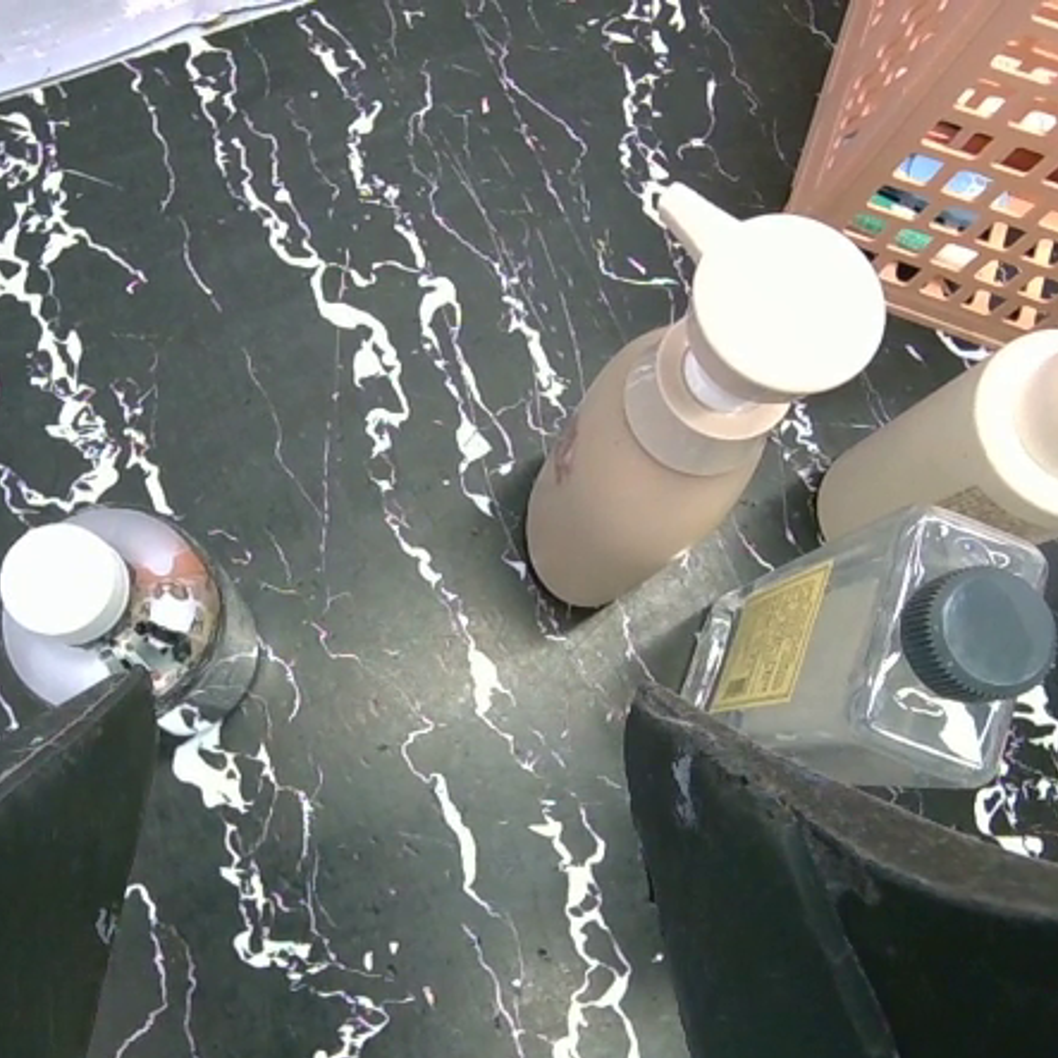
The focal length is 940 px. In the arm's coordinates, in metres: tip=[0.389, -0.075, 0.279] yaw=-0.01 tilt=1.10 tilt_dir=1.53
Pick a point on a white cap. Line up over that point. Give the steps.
White cap: pixel (65, 586)
Where the gripper would land: (357, 758)
Gap right in the picture ≈ -0.081 m
Gap up in the picture ≈ 0.038 m
Picture right, in the arm's axes = (cos(yaw), sin(yaw)) = (cos(-0.01), sin(-0.01)) = (1.000, -0.010)
Picture up, in the arm's axes = (-sin(yaw), cos(yaw)) = (0.010, 1.000)
Move = gap right * picture right + gap up * picture up = -0.081 * (1.000, -0.010) + 0.038 * (0.010, 1.000) = (-0.081, 0.039) m
Target = tip + move = (0.389, -0.075) + (-0.081, 0.039) = (0.308, -0.036) m
Distance to move = sqrt((-0.081)^2 + 0.039^2) = 0.090 m
Lined up before moving (within 0.02 m)? 0.090 >= 0.02, so no
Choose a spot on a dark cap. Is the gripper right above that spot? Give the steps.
Dark cap: pixel (977, 626)
Where the gripper would land: (357, 758)
Gap right in the picture ≈ 0.157 m
Gap up in the picture ≈ 0.028 m
Picture right, in the arm's axes = (cos(yaw), sin(yaw)) = (cos(-0.01), sin(-0.01)) = (1.000, -0.010)
Picture up, in the arm's axes = (-sin(yaw), cos(yaw)) = (0.010, 1.000)
Move = gap right * picture right + gap up * picture up = 0.157 * (1.000, -0.010) + 0.028 * (0.010, 1.000) = (0.157, 0.026) m
Target = tip + move = (0.389, -0.075) + (0.157, 0.026) = (0.546, -0.049) m
Distance to move = sqrt(0.157^2 + 0.026^2) = 0.159 m
Lined up (within 0.02 m)? 0.159 >= 0.02, so no
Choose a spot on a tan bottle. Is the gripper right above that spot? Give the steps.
Tan bottle: pixel (655, 459)
Where the gripper would land: (357, 758)
Gap right in the picture ≈ 0.087 m
Gap up in the picture ≈ 0.086 m
Picture right, in the arm's axes = (cos(yaw), sin(yaw)) = (cos(-0.01), sin(-0.01)) = (1.000, -0.010)
Picture up, in the arm's axes = (-sin(yaw), cos(yaw)) = (0.010, 1.000)
Move = gap right * picture right + gap up * picture up = 0.087 * (1.000, -0.010) + 0.086 * (0.010, 1.000) = (0.088, 0.085) m
Target = tip + move = (0.389, -0.075) + (0.088, 0.085) = (0.477, 0.010) m
Distance to move = sqrt(0.088^2 + 0.085^2) = 0.122 m
Lined up (within 0.02 m)? 0.122 >= 0.02, so no
